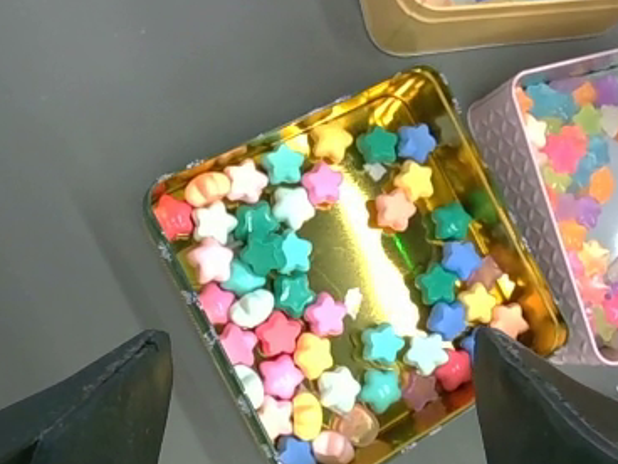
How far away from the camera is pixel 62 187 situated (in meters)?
0.342

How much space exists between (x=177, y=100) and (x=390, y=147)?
0.397 feet

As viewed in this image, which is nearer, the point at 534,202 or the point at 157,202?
the point at 157,202

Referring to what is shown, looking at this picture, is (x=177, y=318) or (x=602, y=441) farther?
(x=177, y=318)

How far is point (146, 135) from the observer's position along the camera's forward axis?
358mm

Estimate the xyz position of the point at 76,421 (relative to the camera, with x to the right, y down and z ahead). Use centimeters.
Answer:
(-3.3, 2.7, 9.3)

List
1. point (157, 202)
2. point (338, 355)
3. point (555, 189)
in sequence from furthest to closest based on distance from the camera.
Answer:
point (555, 189)
point (338, 355)
point (157, 202)

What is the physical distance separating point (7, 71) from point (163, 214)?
0.112 metres

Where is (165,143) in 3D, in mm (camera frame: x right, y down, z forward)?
(-78, -48, 359)

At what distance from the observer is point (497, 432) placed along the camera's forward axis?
4.94 inches

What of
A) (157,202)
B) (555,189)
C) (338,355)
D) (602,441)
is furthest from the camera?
(555,189)

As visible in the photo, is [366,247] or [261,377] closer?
[261,377]

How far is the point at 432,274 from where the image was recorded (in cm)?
36.5

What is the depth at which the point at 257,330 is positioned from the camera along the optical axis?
0.340 metres

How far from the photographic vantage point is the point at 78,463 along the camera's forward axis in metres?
0.094

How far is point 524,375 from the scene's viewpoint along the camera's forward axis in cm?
11.1

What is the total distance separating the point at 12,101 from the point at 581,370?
1.188ft

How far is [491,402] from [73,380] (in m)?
0.080

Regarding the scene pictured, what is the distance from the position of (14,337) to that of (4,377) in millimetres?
20

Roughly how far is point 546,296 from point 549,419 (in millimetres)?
281

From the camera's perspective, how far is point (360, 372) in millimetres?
356

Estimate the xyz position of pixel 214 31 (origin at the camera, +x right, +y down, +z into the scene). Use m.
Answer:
(-0.054, -0.113, 0.377)

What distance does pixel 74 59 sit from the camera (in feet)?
1.164
